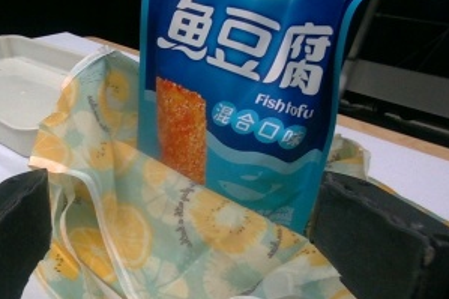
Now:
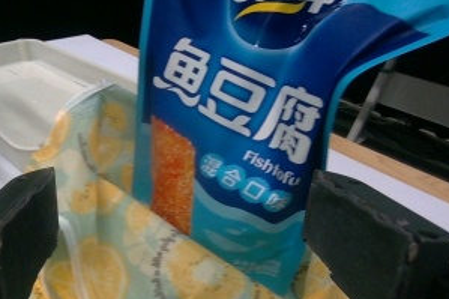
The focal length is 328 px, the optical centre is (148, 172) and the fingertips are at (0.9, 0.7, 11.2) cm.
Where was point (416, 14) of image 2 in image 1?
out of view
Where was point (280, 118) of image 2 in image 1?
[289, 58]
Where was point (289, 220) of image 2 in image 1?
[303, 159]
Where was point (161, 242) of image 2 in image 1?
[181, 193]
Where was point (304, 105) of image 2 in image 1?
[313, 38]
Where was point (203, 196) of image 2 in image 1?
[217, 146]
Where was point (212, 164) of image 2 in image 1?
[224, 112]
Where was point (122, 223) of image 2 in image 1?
[139, 179]
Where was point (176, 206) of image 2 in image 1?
[188, 163]
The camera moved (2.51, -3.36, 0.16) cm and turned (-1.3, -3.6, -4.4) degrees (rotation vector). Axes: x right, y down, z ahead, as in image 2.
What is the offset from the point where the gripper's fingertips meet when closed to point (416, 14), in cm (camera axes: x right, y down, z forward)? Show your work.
Match in image 1: out of view, so can't triangulate
Depth by eye ≈ 13.3 cm
Right of the camera ≈ 11.0 cm
Down from the camera ≈ -6.5 cm
Offset = (right, down, depth) - fingertips = (11.0, -6.5, 13.3) - (0.9, 0.7, 11.2) = (10.1, -7.2, 2.1) cm
Would the fingertips close on that exact spot? no
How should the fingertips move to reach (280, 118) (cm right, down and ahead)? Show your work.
Match in image 1: (289, 58)
Lens distortion: small
With the camera's turn undone = (289, 58) rotated by (1.3, 3.6, 4.4) degrees = (324, 58)
Shift in y = 58 - 118 = -60 px
Pixels from centre = 58 - 172 = -114 px
Depth = (focal length × move down - pixels from centre × move ahead) / shift = (328 × (-3.36) - (-114) × 0.16) / (-60) = (-1102.08 - (-18.24)) / (-60) = -1083.84 / (-60) = 18.1 cm
Right of the camera = (x - centre x) × depth / focal length = (280 - 148) × 18.1 / 328 = 7.3 cm
Down from the camera = (y - centre y) × depth / focal length = (118 - 172) × 18.1 / 328 = -3.0 cm
Offset = (right, down, depth) - fingertips = (7.3, -3.0, 18.1) - (0.9, 0.7, 11.2) = (6.4, -3.7, 6.9) cm
Would the fingertips close on that exact spot? no
